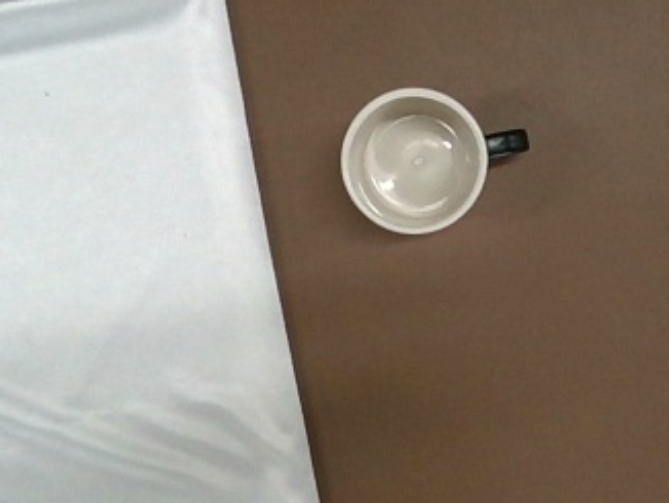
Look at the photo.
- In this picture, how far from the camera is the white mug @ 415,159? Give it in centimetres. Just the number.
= 59.7
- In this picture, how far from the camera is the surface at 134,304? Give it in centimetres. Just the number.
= 64.2
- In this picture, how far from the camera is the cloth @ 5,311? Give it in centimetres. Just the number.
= 65.8
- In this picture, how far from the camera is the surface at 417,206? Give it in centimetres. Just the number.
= 60.0
